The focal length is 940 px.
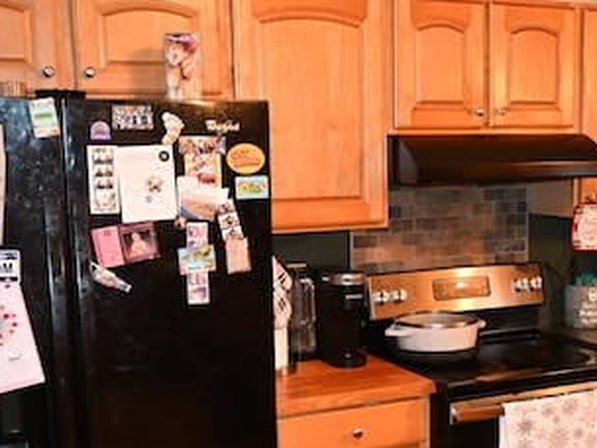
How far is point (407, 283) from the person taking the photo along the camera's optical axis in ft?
10.6

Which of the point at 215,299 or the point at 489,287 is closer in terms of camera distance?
the point at 215,299

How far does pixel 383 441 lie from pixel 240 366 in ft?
1.75

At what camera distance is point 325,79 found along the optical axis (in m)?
2.89

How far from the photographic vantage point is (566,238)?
11.7 feet

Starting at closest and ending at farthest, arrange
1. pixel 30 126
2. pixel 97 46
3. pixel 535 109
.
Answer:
pixel 30 126, pixel 97 46, pixel 535 109

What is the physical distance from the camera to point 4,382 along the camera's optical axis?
224 cm

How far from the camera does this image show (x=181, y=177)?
2.35m

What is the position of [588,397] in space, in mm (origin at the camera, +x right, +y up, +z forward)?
(897, -538, 2809)

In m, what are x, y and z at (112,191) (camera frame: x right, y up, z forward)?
(-0.43, 0.07, 2.29)

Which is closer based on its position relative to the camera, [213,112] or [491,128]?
[213,112]

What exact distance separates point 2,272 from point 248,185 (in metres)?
0.61

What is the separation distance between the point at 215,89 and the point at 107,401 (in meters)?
0.97

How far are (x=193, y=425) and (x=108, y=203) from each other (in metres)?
0.59

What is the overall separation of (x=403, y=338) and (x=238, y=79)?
0.95 m

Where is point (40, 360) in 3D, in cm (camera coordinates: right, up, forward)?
(-60, -32, 227)

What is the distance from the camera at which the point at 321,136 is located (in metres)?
2.89

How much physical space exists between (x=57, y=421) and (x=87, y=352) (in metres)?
0.18

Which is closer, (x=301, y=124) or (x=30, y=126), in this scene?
(x=30, y=126)

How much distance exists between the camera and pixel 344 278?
2890 mm

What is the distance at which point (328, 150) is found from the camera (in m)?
2.91

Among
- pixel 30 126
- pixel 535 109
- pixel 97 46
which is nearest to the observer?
pixel 30 126

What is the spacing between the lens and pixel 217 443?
2.42 m
